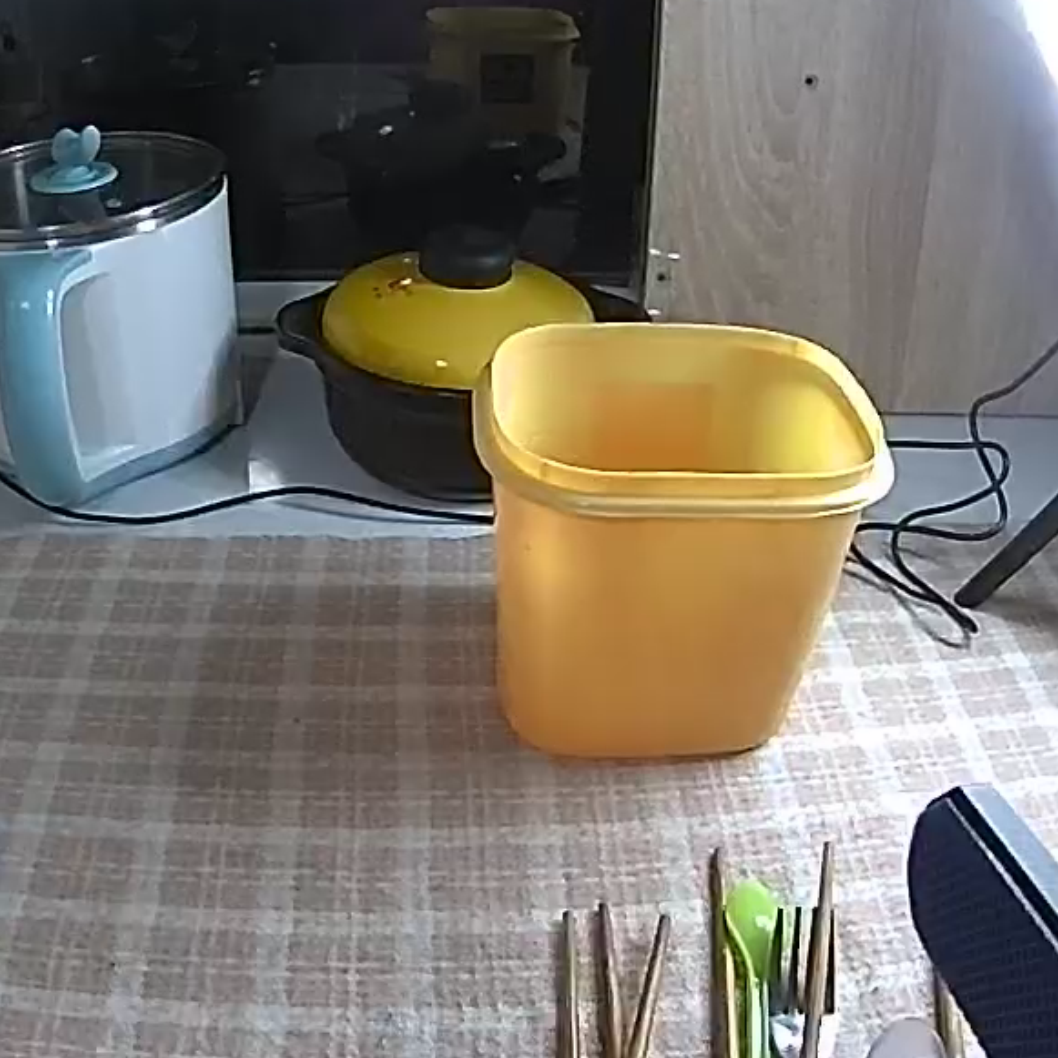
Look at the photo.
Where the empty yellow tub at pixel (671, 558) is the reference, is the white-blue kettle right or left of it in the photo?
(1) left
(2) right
(1) left
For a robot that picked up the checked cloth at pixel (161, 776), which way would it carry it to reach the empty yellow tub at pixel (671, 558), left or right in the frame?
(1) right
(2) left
(1) right
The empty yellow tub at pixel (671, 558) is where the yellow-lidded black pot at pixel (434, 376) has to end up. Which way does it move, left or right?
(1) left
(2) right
(2) right
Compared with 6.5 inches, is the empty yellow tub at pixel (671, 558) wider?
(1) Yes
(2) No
(2) No
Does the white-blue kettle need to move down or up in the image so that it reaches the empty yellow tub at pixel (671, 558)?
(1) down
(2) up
(1) down
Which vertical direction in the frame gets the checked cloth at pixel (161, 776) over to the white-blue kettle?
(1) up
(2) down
(1) up
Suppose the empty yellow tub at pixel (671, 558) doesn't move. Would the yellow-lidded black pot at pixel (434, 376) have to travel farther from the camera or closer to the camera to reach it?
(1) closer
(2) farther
(1) closer
